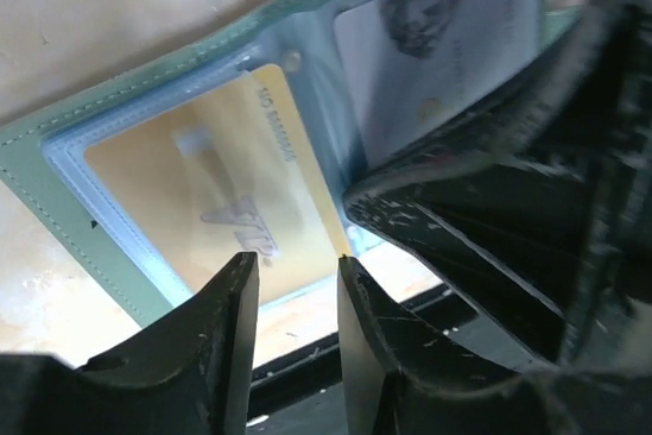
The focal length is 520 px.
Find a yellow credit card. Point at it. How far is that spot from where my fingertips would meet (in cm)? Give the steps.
Where the fingertips would meet: at (293, 270), depth ≈ 14.9 cm
Yellow credit card: at (209, 174), depth ≈ 14.2 cm
Forward = object depth - fingertip depth = 14.2 - 14.9 = -0.7 cm
Right of the fingertips ≈ -2.3 cm
Down from the fingertips ≈ -2.7 cm
Straight-line distance = √(forward² + right² + down²) = √((-0.7)² + (-2.3)² + (-2.7)²) = 3.6 cm
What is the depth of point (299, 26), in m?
0.127
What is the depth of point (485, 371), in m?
0.071
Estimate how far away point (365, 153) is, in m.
0.158
